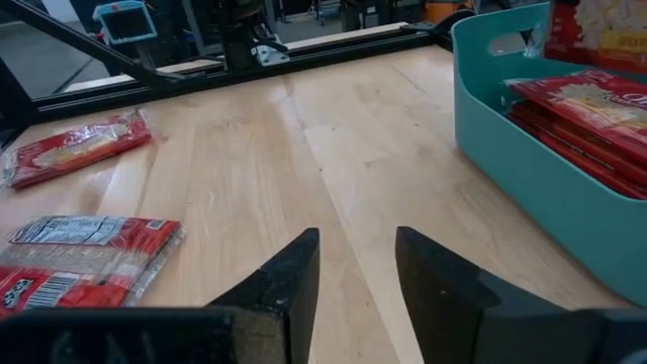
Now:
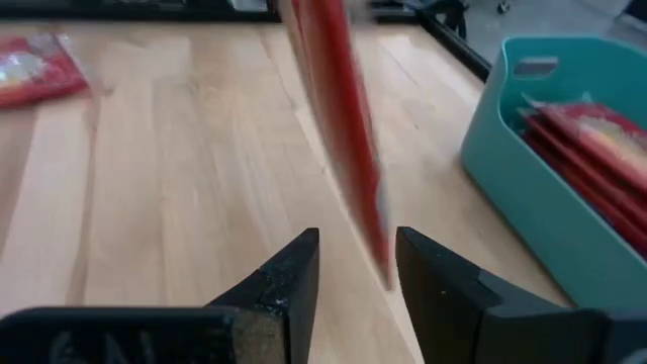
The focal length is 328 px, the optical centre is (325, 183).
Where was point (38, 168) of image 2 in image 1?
[112, 193]
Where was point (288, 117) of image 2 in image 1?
[297, 136]
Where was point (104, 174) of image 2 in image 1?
[152, 192]
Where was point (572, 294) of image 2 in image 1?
[574, 251]
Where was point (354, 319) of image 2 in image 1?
[327, 281]
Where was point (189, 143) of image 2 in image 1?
[215, 164]
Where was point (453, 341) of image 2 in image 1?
on the gripper
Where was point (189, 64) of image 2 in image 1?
[225, 111]
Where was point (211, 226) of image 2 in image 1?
[220, 219]
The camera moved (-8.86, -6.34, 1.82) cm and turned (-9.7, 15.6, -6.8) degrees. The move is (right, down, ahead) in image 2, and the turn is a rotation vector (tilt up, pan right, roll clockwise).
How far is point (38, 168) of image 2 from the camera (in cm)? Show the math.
In image 1: (112, 193)
Lens distortion: small
With the camera's turn undone = (112, 193) rotated by (9.7, -15.6, 6.8) degrees = (-49, 93)
Shift in x = -49 - 38 = -87 px
Pixels from centre = -49 - 325 = -374 px
Depth = (focal length × move right - pixels from centre × move ahead) / shift = (328 × (-8.86) - (-374) × 1.82) / (-87) = (-2906.08 - (-680.68)) / (-87) = -2225.4 / (-87) = 25.6 cm
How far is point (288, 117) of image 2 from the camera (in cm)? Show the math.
In image 1: (297, 136)
Lens distortion: small
With the camera's turn undone = (297, 136) rotated by (9.7, -15.6, 6.8) degrees = (209, 63)
Shift in x = 209 - 288 = -79 px
Pixels from centre = 209 - 325 = -116 px
Depth = (focal length × move right - pixels from centre × move ahead) / shift = (328 × (-8.86) - (-116) × 1.82) / (-79) = (-2906.08 - (-211.12)) / (-79) = -2694.96 / (-79) = 34.1 cm
